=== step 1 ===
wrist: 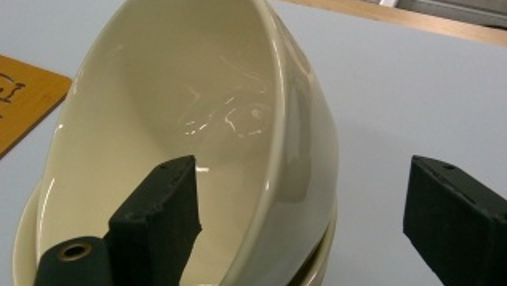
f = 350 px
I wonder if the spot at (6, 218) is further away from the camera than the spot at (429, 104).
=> no
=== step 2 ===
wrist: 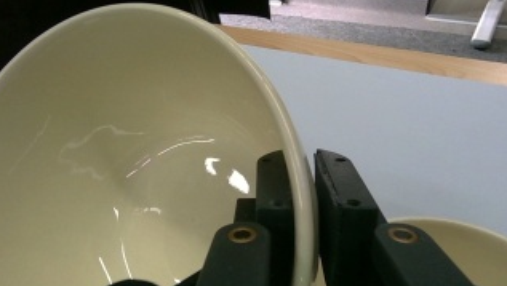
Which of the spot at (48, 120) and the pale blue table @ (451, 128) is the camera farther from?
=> Of the spot at (48, 120) and the pale blue table @ (451, 128), the more remote from the camera is the pale blue table @ (451, 128).
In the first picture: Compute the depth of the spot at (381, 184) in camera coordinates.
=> The spot at (381, 184) appears at a camera distance of 23.4cm.
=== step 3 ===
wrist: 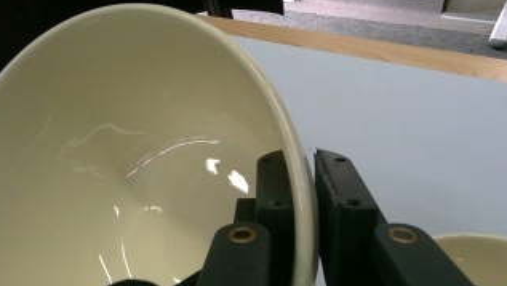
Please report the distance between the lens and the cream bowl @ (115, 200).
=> Relative to the camera, the cream bowl @ (115, 200) sits at a depth of 18.9cm.
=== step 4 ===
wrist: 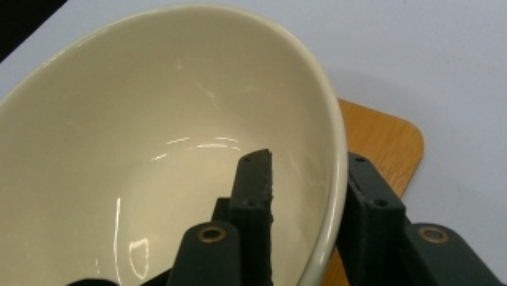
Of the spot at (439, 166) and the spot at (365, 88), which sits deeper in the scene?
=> From the camera's viewpoint, the farther of the spot at (439, 166) and the spot at (365, 88) is the spot at (365, 88).
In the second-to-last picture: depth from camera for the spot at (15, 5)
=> The camera sees the spot at (15, 5) at a depth of 107.7cm.
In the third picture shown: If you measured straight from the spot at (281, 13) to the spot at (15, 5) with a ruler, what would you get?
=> Between the spot at (281, 13) and the spot at (15, 5), the distance is 95.9cm.
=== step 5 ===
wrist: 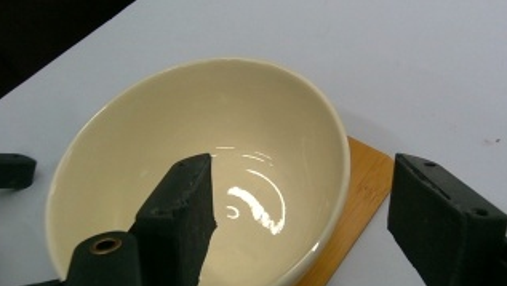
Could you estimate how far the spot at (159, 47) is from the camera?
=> The spot at (159, 47) lies at roughly 31.2cm from the camera.
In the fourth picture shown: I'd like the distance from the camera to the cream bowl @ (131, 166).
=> Seen from the camera, the cream bowl @ (131, 166) lies at a depth of 15.2cm.
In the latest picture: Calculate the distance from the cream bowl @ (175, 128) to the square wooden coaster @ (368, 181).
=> Measured in 3D, the distance from the cream bowl @ (175, 128) to the square wooden coaster @ (368, 181) is 11.0cm.
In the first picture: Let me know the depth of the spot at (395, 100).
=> The estimated depth of the spot at (395, 100) from the camera is 28.4cm.
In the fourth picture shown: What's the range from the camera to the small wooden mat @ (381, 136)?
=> The small wooden mat @ (381, 136) has a depth from the camera of 14.5cm.
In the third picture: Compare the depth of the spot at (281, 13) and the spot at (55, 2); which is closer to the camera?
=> The nearer to the camera, of the spot at (281, 13) and the spot at (55, 2), is the spot at (55, 2).
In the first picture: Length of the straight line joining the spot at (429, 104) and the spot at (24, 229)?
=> The real-world distance between the spot at (429, 104) and the spot at (24, 229) is approximately 28.0cm.
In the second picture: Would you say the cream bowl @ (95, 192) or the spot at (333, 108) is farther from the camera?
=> Comparing the spot at (333, 108) and the cream bowl @ (95, 192), the more distant object is the spot at (333, 108).
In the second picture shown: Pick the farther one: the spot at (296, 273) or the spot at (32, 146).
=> Comparing how far the spot at (296, 273) and the spot at (32, 146) are from the camera, the farther is the spot at (32, 146).
